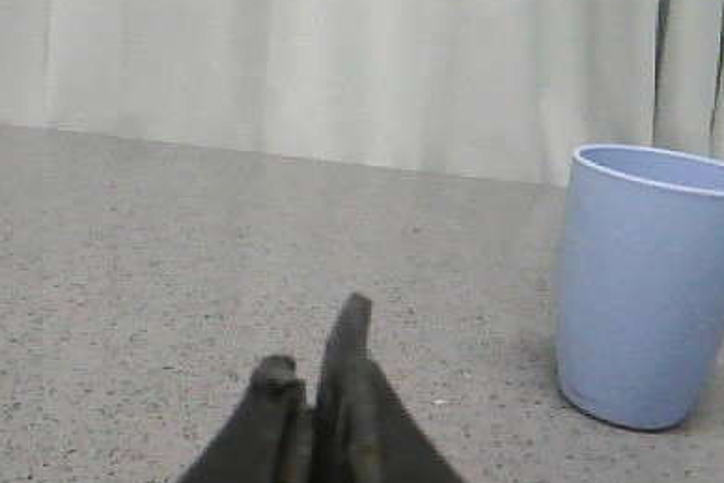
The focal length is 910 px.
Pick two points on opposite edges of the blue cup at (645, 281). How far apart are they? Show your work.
Actual span ≈ 12.1 cm
Opposite edges: (611, 421), (678, 153)
Apparent span = sqrt((678 - 611)^2 + (421 - 153)^2) = 276 px
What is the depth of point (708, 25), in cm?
76.2
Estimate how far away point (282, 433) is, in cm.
9.5
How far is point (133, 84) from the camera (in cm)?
76.5
